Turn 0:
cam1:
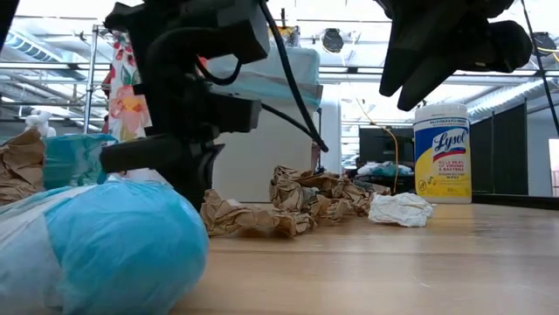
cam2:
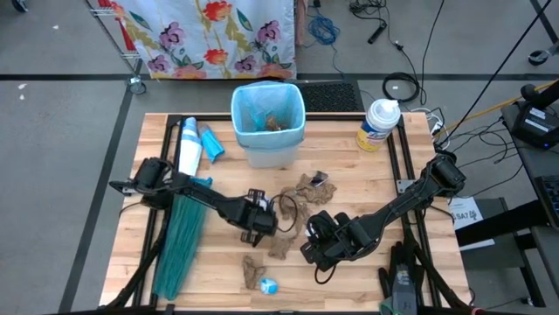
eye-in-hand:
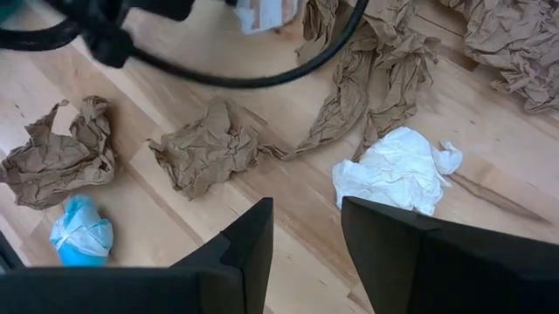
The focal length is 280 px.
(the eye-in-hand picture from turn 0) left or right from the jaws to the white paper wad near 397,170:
Right.
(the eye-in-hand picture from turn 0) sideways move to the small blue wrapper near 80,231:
6.6 inches left.
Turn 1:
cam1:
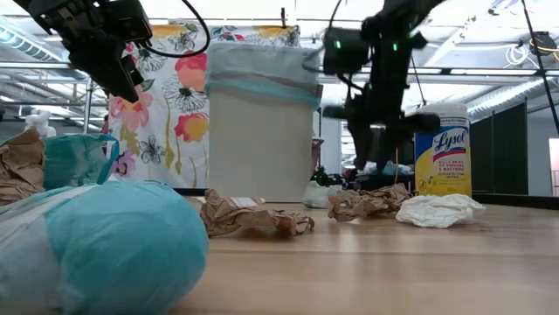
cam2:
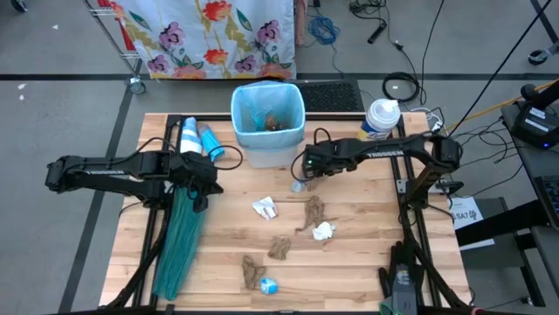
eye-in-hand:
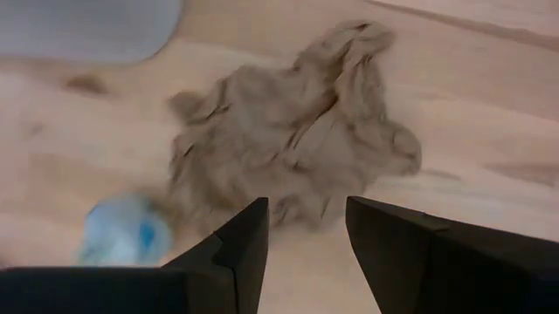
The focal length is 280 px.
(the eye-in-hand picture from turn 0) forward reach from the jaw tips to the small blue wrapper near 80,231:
3.5 inches.
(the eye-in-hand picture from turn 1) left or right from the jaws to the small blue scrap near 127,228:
Left.
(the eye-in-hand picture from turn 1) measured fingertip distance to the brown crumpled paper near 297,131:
2.6 inches.
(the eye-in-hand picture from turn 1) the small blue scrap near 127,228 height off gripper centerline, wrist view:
1.3 inches down.
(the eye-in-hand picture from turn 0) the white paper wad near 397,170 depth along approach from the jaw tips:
2.8 inches.
